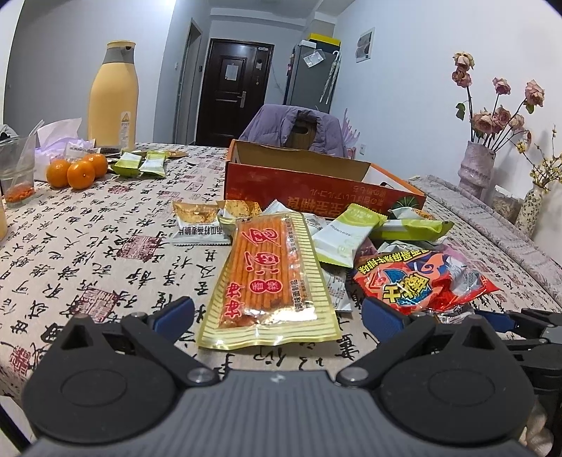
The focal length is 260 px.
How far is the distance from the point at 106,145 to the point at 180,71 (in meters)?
3.138

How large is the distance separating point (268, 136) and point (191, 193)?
99.2 centimetres

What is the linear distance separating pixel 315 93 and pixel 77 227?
3.215 metres

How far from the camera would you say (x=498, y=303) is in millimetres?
254

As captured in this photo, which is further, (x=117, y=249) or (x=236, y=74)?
(x=236, y=74)

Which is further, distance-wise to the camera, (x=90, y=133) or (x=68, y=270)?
(x=90, y=133)

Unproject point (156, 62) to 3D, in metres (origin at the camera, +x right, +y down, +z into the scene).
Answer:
(-1.278, -1.795, 2.100)

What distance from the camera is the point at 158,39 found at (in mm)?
1970

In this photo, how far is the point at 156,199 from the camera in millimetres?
360

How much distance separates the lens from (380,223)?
1.068 feet

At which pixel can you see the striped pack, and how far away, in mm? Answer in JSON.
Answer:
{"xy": [267, 281], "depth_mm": 205}

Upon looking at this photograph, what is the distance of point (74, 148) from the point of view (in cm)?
37.8

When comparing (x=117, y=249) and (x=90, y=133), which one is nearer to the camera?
(x=117, y=249)

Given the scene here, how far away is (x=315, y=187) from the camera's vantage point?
359 millimetres

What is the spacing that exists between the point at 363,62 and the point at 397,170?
1.331 metres

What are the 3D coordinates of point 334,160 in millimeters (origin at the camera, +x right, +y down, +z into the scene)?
(127, -168, 573)

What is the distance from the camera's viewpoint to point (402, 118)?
145.2 centimetres

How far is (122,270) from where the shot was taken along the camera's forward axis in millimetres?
210
